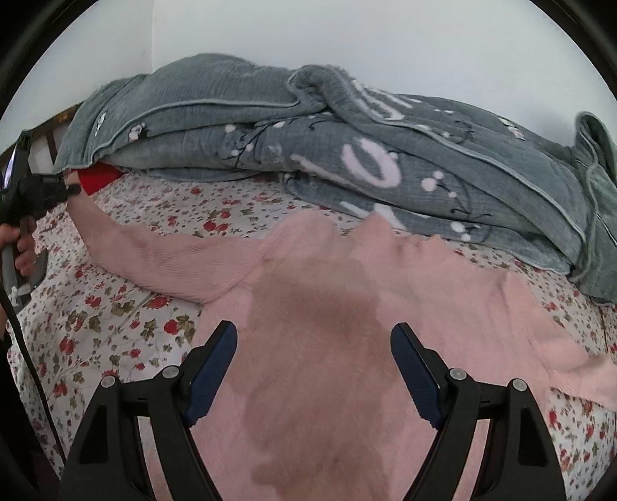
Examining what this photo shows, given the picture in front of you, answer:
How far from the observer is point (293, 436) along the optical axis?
0.142m

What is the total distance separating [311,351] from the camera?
0.202 meters

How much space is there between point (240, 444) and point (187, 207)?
39.9cm

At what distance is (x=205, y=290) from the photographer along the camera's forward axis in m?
0.249

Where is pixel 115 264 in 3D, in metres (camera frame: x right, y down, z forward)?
(-0.301, 0.003, 0.268)

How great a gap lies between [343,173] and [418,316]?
0.238 m

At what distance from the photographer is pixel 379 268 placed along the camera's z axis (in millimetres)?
266

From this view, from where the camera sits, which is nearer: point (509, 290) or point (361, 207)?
point (509, 290)

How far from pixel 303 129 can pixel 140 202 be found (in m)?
0.388

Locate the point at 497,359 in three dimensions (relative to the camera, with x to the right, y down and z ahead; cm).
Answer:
(19.0, 10.0, 17.6)

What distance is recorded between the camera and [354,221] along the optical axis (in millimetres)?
366

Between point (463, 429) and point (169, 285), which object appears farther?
point (169, 285)

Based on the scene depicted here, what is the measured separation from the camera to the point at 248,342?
0.675 feet

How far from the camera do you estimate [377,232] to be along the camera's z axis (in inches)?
11.52

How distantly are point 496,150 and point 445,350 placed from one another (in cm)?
33.6

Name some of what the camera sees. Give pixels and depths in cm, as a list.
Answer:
- sweater [316, 308]: 22.5 cm

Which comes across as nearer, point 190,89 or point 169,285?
point 169,285

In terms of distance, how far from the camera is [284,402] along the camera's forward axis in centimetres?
16.5
